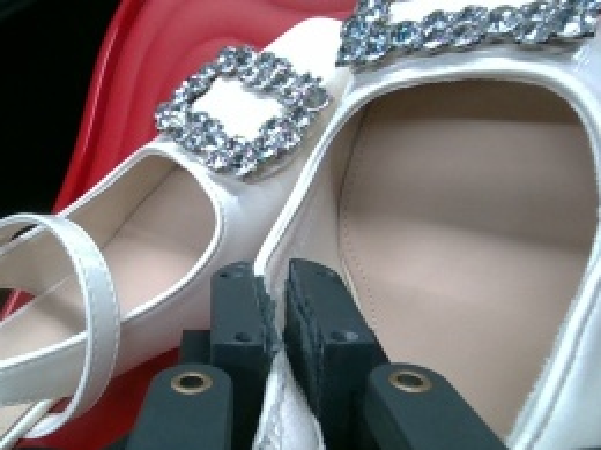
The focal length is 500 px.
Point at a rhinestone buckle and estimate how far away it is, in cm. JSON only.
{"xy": [239, 155], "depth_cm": 14.3}
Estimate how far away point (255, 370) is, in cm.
7.9
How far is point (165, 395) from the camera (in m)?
0.07
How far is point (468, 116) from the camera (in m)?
0.13
